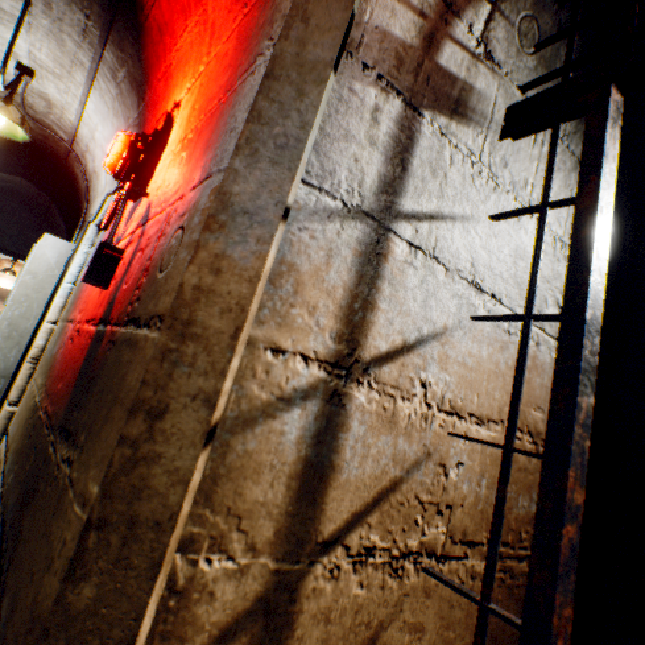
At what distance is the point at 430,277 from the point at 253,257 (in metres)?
0.46

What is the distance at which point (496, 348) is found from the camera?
117 centimetres

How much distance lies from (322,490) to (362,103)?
0.81m

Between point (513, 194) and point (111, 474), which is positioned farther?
point (513, 194)

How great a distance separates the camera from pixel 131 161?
1.69 metres

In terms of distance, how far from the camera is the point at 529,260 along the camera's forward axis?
1.28 meters

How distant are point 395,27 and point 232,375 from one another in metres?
0.88

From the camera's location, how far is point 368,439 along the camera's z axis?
90 centimetres

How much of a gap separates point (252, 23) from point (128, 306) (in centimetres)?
87

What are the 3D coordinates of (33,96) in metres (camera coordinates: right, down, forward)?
(-2.53, -2.00, 3.76)

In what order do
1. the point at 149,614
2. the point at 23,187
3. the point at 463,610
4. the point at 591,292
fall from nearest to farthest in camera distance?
the point at 149,614 → the point at 591,292 → the point at 463,610 → the point at 23,187

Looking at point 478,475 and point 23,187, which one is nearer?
point 478,475

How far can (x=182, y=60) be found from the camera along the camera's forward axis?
6.22 feet

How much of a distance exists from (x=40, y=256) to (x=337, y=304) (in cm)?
389

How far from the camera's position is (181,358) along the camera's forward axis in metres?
0.74

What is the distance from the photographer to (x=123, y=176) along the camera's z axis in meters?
1.68

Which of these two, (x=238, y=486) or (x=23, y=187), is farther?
(x=23, y=187)

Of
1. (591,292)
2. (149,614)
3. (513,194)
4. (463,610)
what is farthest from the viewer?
(513,194)

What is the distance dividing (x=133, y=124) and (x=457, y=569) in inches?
116

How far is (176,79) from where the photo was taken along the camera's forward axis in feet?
6.48

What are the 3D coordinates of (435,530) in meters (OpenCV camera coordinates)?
(0.27, 0.49, 1.02)

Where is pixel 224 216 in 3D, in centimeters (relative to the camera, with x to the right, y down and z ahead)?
(-18, -20, 79)

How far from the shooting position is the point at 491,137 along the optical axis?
1.16 meters
